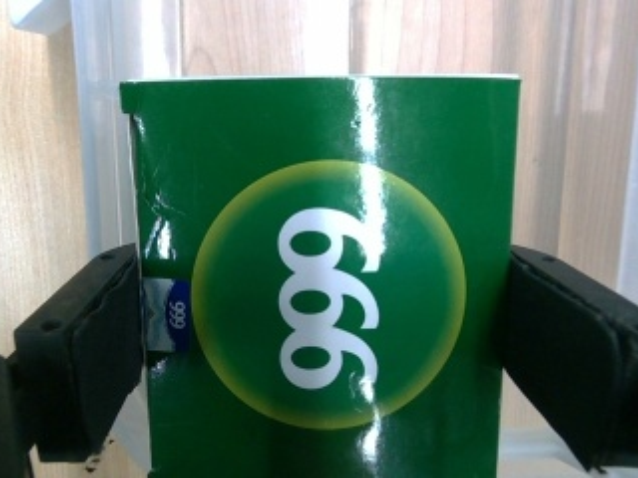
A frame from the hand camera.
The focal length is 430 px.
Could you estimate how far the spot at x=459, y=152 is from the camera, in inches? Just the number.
3.2
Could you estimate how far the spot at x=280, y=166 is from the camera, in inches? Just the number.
3.1
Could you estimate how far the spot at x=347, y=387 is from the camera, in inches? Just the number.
3.4
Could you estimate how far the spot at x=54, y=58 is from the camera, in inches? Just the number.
6.9
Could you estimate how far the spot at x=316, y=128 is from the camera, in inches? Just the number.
3.1
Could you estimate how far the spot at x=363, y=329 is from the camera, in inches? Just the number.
3.3
